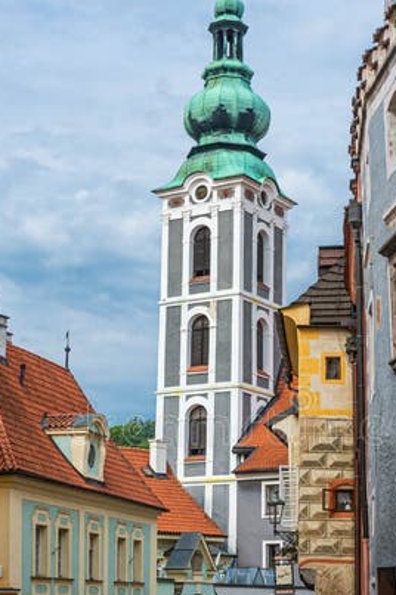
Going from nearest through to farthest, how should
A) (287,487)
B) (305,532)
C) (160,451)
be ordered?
(305,532) < (287,487) < (160,451)

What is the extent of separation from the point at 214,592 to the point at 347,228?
3365 centimetres

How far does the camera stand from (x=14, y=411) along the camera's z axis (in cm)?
4048

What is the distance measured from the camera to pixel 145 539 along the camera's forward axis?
164ft

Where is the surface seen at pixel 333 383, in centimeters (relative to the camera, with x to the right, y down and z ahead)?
(288, 182, 2827)

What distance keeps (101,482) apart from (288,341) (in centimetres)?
1452

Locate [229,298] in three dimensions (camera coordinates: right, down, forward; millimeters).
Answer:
(1895, 104, 79715)

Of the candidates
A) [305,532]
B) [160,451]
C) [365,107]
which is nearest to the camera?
[365,107]

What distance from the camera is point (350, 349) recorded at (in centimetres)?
2657

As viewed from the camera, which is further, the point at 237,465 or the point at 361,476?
the point at 237,465

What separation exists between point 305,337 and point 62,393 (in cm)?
1913

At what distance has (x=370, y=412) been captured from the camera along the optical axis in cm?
2280

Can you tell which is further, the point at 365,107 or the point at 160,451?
the point at 160,451

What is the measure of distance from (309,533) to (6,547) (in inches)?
443

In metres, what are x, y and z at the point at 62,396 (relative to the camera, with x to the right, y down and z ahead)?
(-4.70, 3.44, 46.36)

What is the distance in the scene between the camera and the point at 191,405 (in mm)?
79094

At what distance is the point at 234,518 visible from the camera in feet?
239

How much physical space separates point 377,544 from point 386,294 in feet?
13.4

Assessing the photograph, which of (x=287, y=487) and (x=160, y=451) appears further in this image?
(x=160, y=451)

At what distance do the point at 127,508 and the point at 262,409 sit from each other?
30707 mm

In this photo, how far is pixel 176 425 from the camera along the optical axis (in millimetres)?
78947

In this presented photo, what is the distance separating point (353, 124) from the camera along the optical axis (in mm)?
25187

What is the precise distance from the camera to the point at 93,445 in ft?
145
